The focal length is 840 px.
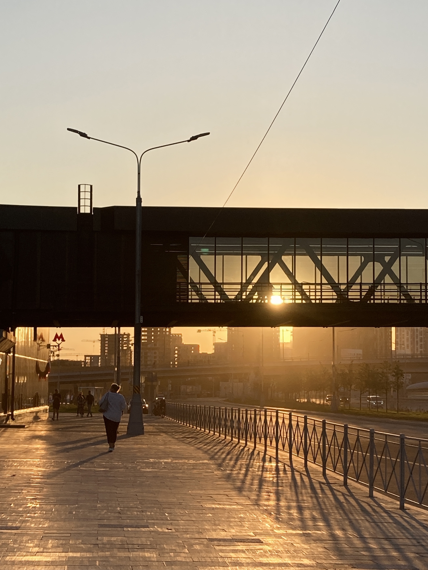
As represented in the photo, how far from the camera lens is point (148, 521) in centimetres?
1012

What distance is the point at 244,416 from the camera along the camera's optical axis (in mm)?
27276

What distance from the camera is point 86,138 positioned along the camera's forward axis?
31.5 m

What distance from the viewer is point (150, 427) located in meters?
39.3

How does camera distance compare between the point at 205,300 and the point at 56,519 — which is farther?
the point at 205,300

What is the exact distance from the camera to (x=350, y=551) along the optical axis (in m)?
8.59

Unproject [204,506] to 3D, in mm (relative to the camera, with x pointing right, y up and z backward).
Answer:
(-135, -3071, -11595)

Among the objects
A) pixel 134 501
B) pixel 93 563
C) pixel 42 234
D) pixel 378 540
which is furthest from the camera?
pixel 42 234

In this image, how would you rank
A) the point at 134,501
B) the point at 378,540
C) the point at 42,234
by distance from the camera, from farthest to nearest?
1. the point at 42,234
2. the point at 134,501
3. the point at 378,540

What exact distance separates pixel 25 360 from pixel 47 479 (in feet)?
96.8

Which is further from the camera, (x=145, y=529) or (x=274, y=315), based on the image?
(x=274, y=315)

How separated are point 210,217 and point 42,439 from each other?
12.1 meters

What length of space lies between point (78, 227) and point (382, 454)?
76.9 ft

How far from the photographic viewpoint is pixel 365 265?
37.2 m

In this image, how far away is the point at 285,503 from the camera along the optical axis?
40.3 ft

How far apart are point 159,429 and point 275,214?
1098 cm

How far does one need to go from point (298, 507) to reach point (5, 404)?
27522 mm

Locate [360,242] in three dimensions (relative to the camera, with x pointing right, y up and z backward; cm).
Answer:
(638, 187, -3675)

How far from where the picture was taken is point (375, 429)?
123 ft

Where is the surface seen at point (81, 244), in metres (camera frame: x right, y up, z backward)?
(-5.49, 1.69, -34.73)

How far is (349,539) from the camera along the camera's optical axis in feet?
30.5

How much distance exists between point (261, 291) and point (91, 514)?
2683 cm
